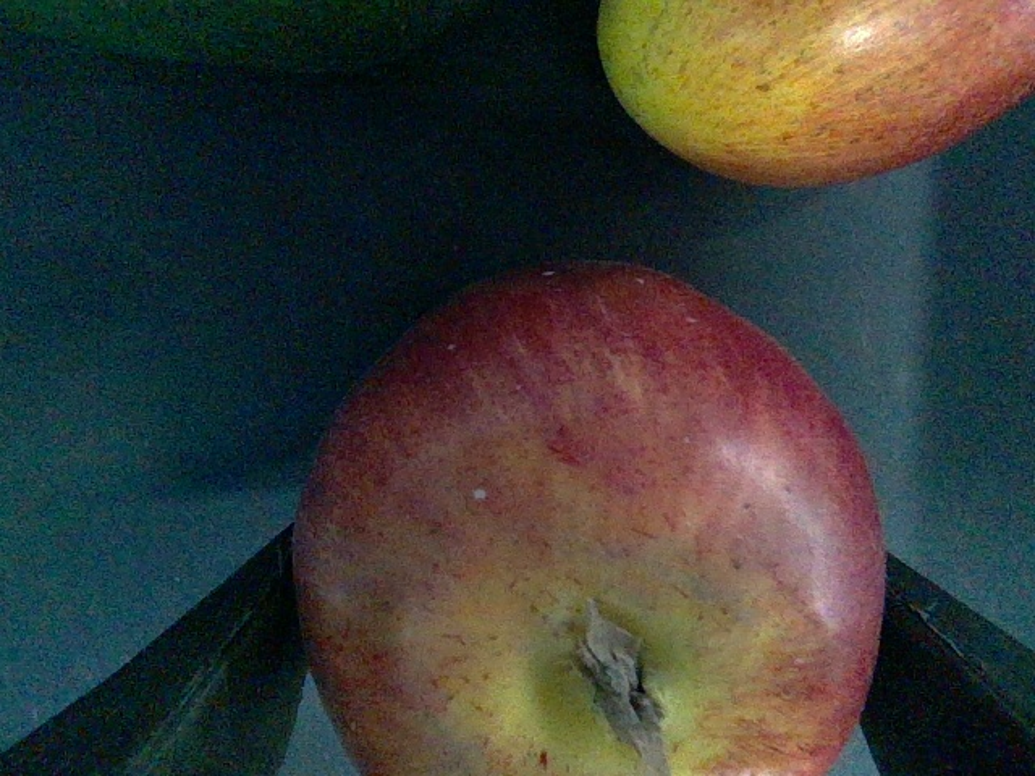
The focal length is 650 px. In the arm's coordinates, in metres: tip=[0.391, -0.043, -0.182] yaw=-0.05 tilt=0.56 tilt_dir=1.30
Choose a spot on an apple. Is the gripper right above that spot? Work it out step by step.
Apple: pixel (591, 487)
Going straight down, the gripper lands at: (568, 540)
Offset right in the image ≈ -0.007 m (measured in the arm's xy plane; from this camera angle, the point appears right of the landing spot)
Offset up in the image ≈ 0.014 m
Image right, in the arm's axes = (cos(yaw), sin(yaw)) = (cos(-0.05), sin(-0.05)) = (0.999, -0.050)
Image up, in the arm's axes = (-sin(yaw), cos(yaw)) = (0.050, 0.999)
Move = offset right * image right + offset up * image up = -0.007 * (0.999, -0.050) + 0.014 * (0.050, 0.999) = (-0.006, 0.014) m
Goal = tip + move = (0.391, -0.043) + (-0.006, 0.014) = (0.385, -0.029) m
Length of the move = sqrt((-0.006)^2 + 0.014^2) = 0.015 m
Lined up (within 0.02 m)? 0.015 < 0.02, so yes
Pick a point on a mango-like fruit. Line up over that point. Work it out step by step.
Mango-like fruit: pixel (825, 83)
Going straight down, the gripper lands at: (568, 540)
Offset right in the image ≈ 0.025 m
Offset up in the image ≈ 0.061 m
Image right, in the arm's axes = (cos(yaw), sin(yaw)) = (cos(-0.05), sin(-0.05)) = (0.999, -0.050)
Image up, in the arm's axes = (-sin(yaw), cos(yaw)) = (0.050, 0.999)
Move = offset right * image right + offset up * image up = 0.025 * (0.999, -0.050) + 0.061 * (0.050, 0.999) = (0.028, 0.060) m
Goal = tip + move = (0.391, -0.043) + (0.028, 0.060) = (0.419, 0.017) m
Length of the move = sqrt(0.028^2 + 0.060^2) = 0.066 m
Already lined up (within 0.02 m)? 0.066 >= 0.02, so no
